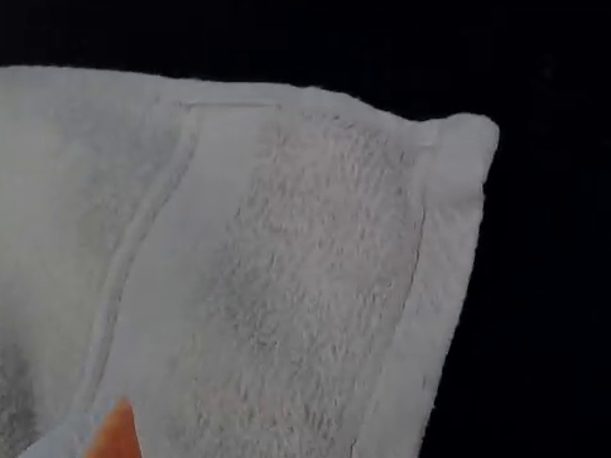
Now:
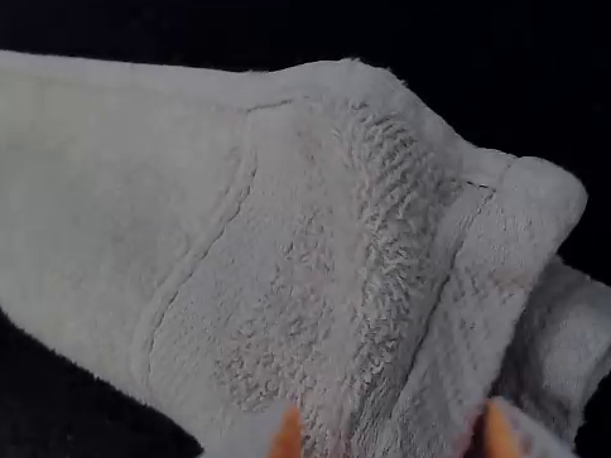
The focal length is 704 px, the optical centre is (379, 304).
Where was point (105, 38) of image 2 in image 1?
out of view
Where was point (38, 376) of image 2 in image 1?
out of view
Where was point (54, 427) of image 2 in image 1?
out of view
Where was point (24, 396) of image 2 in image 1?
out of view
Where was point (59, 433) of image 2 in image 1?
out of view
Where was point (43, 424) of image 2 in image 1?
out of view
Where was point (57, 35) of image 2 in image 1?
out of view
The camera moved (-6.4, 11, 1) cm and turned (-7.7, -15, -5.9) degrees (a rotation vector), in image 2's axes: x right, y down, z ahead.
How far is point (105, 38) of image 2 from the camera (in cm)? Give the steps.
Match in image 1: out of view, so can't triangulate
Depth by eye ≈ 26.2 cm
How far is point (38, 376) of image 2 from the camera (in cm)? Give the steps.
Match in image 1: out of view, so can't triangulate
Depth by eye ≈ 24.4 cm
